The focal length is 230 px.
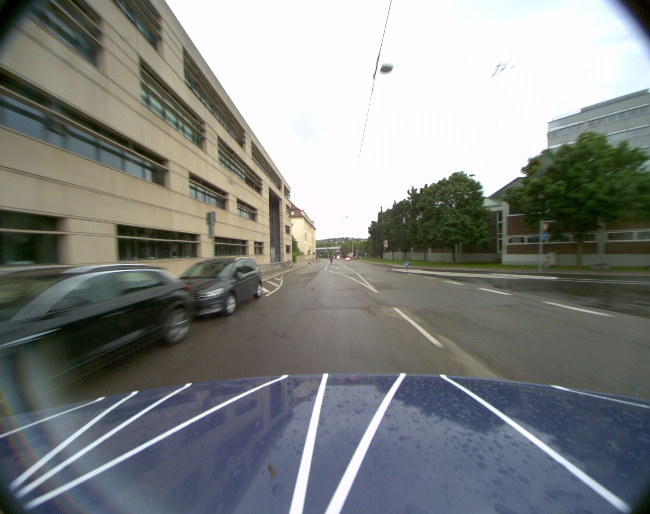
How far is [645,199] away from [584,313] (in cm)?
1758

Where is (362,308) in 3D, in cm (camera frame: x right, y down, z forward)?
(138, 184, 859)

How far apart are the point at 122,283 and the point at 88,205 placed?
882cm

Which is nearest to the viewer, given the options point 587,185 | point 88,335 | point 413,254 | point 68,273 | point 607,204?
point 88,335

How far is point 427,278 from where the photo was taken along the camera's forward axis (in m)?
18.8

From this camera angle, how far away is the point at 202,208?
55.6 feet

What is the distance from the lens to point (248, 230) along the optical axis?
85.5 ft

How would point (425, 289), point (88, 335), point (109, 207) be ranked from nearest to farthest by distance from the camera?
1. point (88, 335)
2. point (109, 207)
3. point (425, 289)

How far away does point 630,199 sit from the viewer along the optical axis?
1555 cm

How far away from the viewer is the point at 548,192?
17.9 metres

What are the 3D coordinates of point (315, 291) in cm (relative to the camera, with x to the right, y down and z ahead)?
(-55, 157, 1122)

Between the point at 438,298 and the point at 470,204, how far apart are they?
77.7 ft

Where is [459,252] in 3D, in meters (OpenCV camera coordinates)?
(21.29, -1.13, 36.64)

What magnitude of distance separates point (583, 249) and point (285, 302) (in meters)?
30.1

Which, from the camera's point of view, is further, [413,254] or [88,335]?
[413,254]

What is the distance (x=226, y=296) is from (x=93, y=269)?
739 cm

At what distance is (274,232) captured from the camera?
153 feet

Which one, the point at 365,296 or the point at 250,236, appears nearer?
the point at 365,296

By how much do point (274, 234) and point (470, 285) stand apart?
38.8 metres

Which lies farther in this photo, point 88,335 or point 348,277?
point 348,277

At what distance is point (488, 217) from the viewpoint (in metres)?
30.1

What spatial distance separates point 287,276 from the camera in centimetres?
2000

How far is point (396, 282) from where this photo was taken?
53.7 feet
